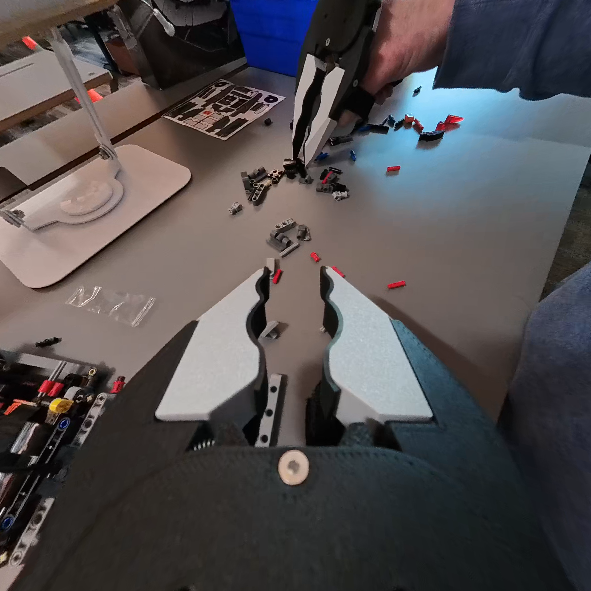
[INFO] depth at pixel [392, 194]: 11.4 inches
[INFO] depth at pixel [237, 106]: 16.8 inches
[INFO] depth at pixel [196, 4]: 17.3 inches
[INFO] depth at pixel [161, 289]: 9.7 inches
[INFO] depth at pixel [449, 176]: 11.7 inches
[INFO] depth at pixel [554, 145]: 12.2 inches
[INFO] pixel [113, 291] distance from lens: 9.8 inches
